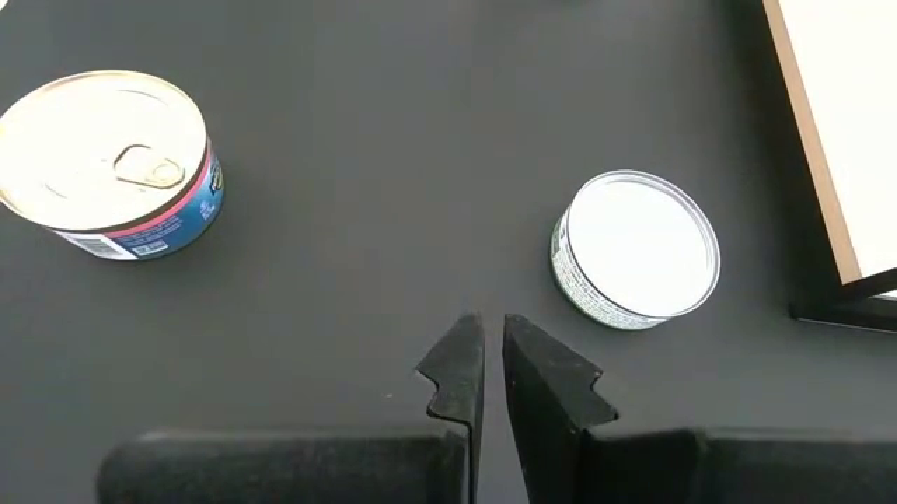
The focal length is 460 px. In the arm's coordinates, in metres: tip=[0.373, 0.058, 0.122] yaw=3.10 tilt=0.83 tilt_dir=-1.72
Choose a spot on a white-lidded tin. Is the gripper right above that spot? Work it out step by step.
White-lidded tin: at (638, 249)
Spot straight below the gripper: (442, 407)
Error right in the picture ~ 0.099 m
Error up in the picture ~ 0.077 m
Picture right, in the arm's axes = (cos(yaw), sin(yaw)) = (cos(3.10), sin(3.10)) = (-0.999, 0.042)
Picture up, in the arm's axes = (-sin(yaw), cos(yaw)) = (-0.042, -0.999)
Move = error right * picture right + error up * picture up = 0.099 * (-0.999, 0.042) + 0.077 * (-0.042, -0.999) = (-0.102, -0.073) m
New position = tip + move = (0.373, 0.058) + (-0.102, -0.073) = (0.271, -0.015) m
Length of the move = sqrt((-0.102)**2 + (-0.073)**2) = 0.125 m
Lined up (within 0.02 m)? 0.125 >= 0.02, so no
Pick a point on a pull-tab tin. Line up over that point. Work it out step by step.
Pull-tab tin: at (107, 161)
Spot straight below the gripper: (442, 407)
Error right in the picture ~ -0.157 m
Error up in the picture ~ 0.093 m
Picture right, in the arm's axes = (cos(yaw), sin(yaw)) = (cos(3.10), sin(3.10)) = (-0.999, 0.042)
Picture up, in the arm's axes = (-sin(yaw), cos(yaw)) = (-0.042, -0.999)
Move = error right * picture right + error up * picture up = -0.157 * (-0.999, 0.042) + 0.093 * (-0.042, -0.999) = (0.153, -0.100) m
New position = tip + move = (0.373, 0.058) + (0.153, -0.100) = (0.526, -0.042) m
Length of the move = sqrt(0.153**2 + (-0.100)**2) = 0.183 m
Lined up already (within 0.02 m)? 0.183 >= 0.02, so no
